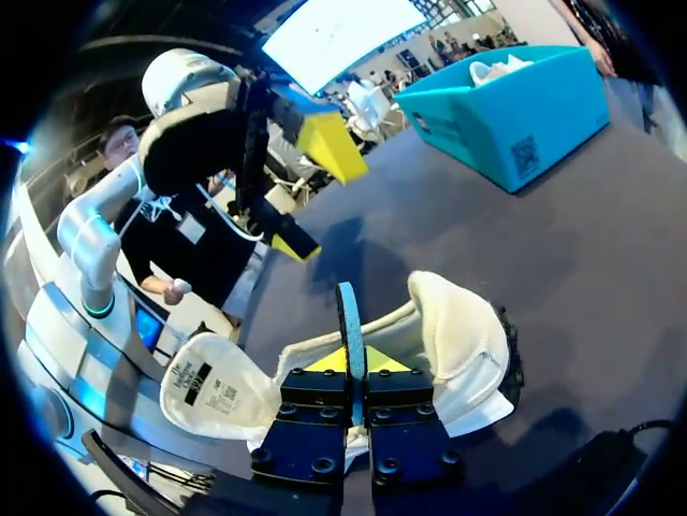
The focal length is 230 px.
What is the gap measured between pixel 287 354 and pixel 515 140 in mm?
303

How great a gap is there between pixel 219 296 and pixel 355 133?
2846 millimetres

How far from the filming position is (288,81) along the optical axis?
106 millimetres

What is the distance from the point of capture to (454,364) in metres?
0.08

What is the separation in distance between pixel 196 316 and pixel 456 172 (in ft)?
10.58

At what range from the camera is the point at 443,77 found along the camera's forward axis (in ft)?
1.28

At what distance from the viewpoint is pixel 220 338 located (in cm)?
12.9

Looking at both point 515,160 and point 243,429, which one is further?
point 515,160

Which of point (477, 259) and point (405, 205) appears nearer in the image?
point (477, 259)

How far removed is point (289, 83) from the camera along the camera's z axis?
107mm

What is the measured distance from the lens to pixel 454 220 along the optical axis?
0.27 meters

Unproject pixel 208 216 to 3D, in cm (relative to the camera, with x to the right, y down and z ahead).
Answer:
(-60.0, -19.1, 74.9)

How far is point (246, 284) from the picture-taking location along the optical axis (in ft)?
2.67

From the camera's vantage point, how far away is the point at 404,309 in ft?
0.44

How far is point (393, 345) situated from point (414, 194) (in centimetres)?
30.0

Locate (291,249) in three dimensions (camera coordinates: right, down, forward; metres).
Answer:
(-0.054, -0.012, 0.177)

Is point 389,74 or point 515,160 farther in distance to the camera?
point 389,74

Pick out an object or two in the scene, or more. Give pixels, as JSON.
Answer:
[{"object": "insole", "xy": [350, 321]}]
